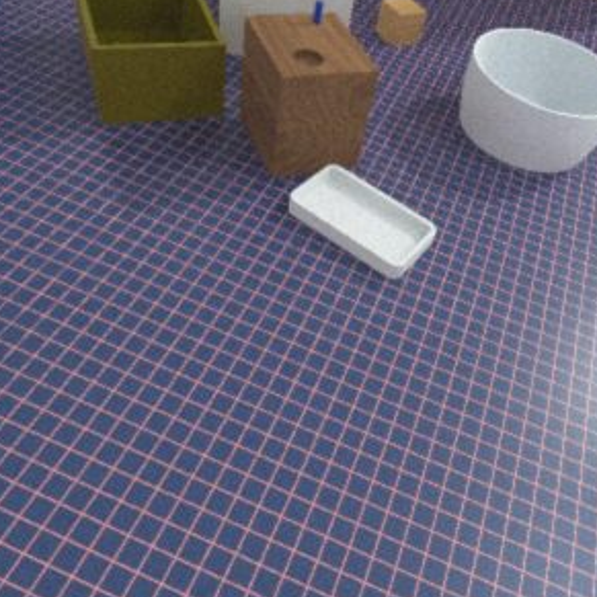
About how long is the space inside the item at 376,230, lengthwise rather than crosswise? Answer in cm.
7.4 centimetres
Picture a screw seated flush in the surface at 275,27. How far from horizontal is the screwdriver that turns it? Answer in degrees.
90 deg
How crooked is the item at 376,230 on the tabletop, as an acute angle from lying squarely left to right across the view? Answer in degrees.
39 deg
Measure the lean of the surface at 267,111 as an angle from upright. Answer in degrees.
0 deg
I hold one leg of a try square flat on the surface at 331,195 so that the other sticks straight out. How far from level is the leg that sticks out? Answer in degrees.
90 deg
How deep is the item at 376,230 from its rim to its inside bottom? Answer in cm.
0.8 centimetres
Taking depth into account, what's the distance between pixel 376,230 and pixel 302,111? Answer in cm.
8.0 centimetres
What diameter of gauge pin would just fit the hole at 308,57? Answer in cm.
1.8 centimetres
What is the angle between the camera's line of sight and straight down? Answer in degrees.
39 deg
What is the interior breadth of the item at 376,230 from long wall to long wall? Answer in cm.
4.0 centimetres
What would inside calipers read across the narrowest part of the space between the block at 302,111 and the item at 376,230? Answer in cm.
0.7 centimetres
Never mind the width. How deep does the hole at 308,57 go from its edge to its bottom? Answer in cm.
0.5 centimetres
